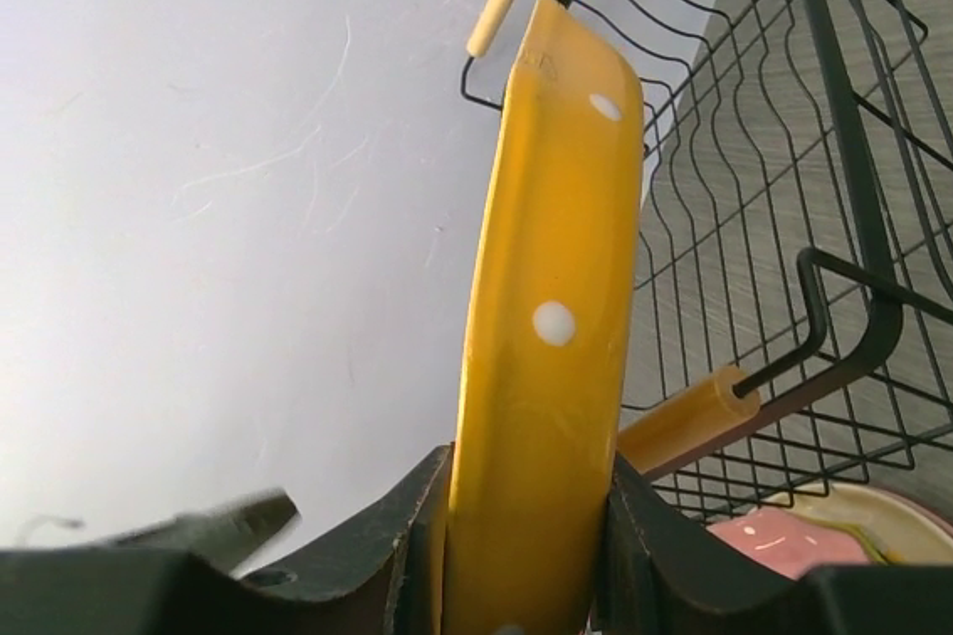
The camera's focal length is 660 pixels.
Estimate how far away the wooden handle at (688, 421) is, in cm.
20.8
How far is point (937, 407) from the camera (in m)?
0.34
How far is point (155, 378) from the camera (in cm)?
60.9
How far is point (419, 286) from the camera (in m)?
0.67
